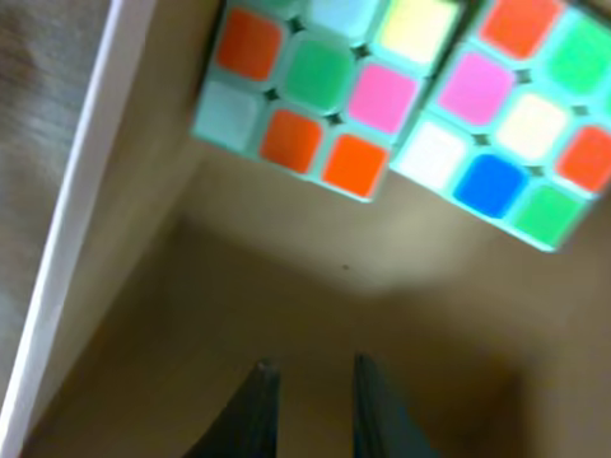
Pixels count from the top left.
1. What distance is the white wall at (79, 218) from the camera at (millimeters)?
86 millimeters
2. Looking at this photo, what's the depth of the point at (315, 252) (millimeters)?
188 millimeters
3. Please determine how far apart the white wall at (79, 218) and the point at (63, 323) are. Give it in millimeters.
31 millimeters
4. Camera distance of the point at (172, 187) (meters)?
0.160 meters
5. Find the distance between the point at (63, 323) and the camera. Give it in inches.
3.9 inches
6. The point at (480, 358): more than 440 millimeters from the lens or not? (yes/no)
No
